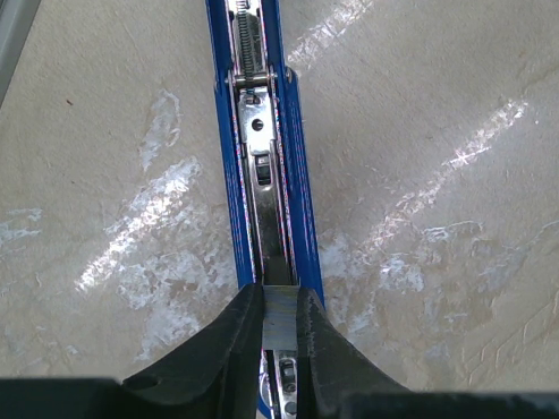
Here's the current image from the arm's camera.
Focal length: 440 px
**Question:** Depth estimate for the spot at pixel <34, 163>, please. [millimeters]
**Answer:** 185 millimeters

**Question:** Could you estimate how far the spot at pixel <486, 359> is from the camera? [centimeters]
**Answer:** 19.3 centimeters

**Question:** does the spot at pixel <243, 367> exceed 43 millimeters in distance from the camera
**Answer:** yes

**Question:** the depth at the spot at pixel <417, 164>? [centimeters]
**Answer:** 18.0 centimeters

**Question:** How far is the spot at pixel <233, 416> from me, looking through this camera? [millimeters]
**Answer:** 74 millimeters

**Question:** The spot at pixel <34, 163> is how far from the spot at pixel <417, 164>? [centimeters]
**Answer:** 15.7 centimeters

